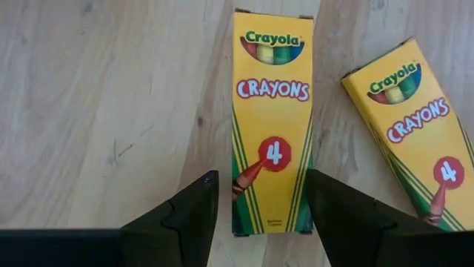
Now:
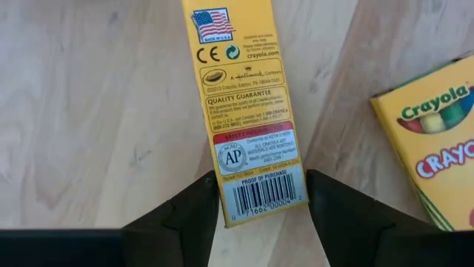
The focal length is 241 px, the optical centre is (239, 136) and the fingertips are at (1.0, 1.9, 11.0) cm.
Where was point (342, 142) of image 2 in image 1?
[322, 120]
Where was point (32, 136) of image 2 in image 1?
out of view
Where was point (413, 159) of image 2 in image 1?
[384, 127]
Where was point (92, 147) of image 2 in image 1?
[63, 145]
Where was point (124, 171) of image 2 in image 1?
[100, 169]
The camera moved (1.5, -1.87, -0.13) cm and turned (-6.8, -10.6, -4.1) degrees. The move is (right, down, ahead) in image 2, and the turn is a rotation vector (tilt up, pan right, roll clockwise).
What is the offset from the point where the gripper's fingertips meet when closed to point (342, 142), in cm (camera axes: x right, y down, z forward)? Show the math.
Same point in image 1: (322, 120)
Lens distortion: small
Corrected for the turn = (322, 120) rotated by (6.8, 10.6, 4.1) degrees = (380, 96)
Disparity in y = 96 - 142 = -46 px
Pixels from centre = 96 - 136 = -40 px
Depth = (focal length * move down - pixels from centre * move ahead) / disparity = (241 * (-1.87) - (-40) * (-0.13)) / (-46) = (-450.67 - 5.2) / (-46) = -455.87 / (-46) = 9.9 cm
Right of the camera = (x - centre x) * depth / focal length = (342 - 239) * 9.9 / 241 = 4.2 cm
Down from the camera = (y - centre y) * depth / focal length = (142 - 136) * 9.9 / 241 = 0.2 cm
From the fingertips = (right, down, depth) - fingertips = (4.2, 0.2, 9.9) - (1.0, 1.9, 11.0) = (3.2, -1.7, -1.1) cm
Between the fingers? no
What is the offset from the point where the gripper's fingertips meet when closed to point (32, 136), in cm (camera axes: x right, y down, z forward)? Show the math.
Same point in image 1: out of view, so can't triangulate
Estimated depth: about 12.4 cm
Right of the camera = (x - centre x) * depth / focal length = (32 - 239) * 12.4 / 241 = -10.7 cm
Down from the camera = (y - centre y) * depth / focal length = (136 - 136) * 12.4 / 241 = 0.0 cm
From the fingertips = (right, down, depth) - fingertips = (-10.7, 0.0, 12.4) - (1.0, 1.9, 11.0) = (-11.7, -1.9, 1.4) cm
Between the fingers? no
